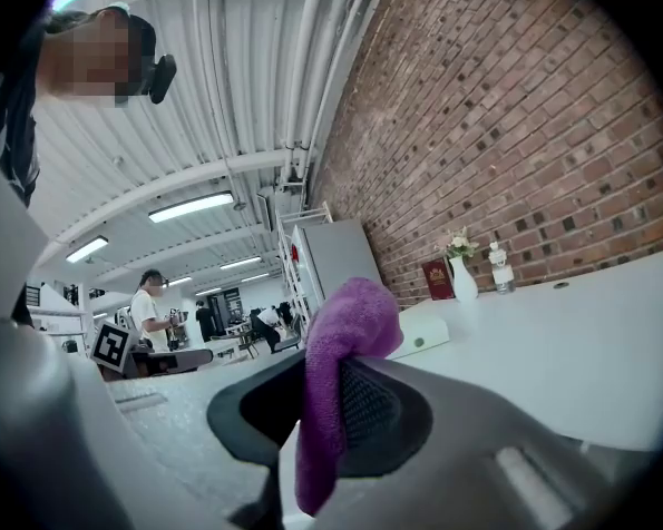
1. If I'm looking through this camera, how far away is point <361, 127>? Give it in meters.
1.099 meters
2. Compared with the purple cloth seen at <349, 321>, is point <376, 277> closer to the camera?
no
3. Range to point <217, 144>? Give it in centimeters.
149.4 centimeters
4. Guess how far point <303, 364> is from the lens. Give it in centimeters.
8.9 centimeters
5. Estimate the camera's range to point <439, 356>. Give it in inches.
13.5 inches
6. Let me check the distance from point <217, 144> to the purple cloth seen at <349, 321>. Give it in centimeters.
242.7 centimeters
